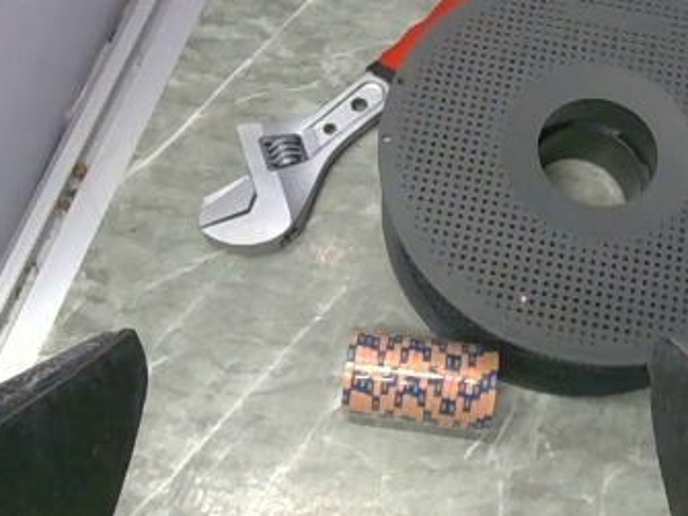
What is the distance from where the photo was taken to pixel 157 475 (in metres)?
0.422

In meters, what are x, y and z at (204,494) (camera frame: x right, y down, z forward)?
(-0.063, 0.109, 0.417)

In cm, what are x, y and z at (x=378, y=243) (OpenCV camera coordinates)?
(1.9, -0.7, 45.5)

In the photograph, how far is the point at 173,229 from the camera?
465 millimetres

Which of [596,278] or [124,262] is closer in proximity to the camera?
[596,278]

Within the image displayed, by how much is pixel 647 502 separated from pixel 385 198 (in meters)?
0.186

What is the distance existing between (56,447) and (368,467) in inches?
12.17

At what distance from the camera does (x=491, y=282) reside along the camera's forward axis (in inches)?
14.74

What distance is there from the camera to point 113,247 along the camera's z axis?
46.4 cm

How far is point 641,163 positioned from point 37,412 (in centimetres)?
35.4

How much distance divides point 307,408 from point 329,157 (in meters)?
0.129

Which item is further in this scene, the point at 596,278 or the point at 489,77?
the point at 489,77

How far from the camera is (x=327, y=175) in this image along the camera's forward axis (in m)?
0.470

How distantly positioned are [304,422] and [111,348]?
29.3 centimetres

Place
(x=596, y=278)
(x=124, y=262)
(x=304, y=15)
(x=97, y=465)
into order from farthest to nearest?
1. (x=304, y=15)
2. (x=124, y=262)
3. (x=596, y=278)
4. (x=97, y=465)

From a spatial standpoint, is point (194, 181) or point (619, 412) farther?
point (194, 181)

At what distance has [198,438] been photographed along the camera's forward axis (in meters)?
0.426

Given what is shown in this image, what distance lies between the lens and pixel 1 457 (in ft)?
0.343

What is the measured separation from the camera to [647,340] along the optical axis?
36.0cm

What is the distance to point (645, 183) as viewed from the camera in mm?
410

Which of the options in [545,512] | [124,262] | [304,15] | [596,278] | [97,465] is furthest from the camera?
[304,15]

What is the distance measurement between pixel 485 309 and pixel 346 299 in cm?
9.6

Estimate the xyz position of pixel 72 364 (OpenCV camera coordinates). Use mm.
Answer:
(-37, 15, 127)
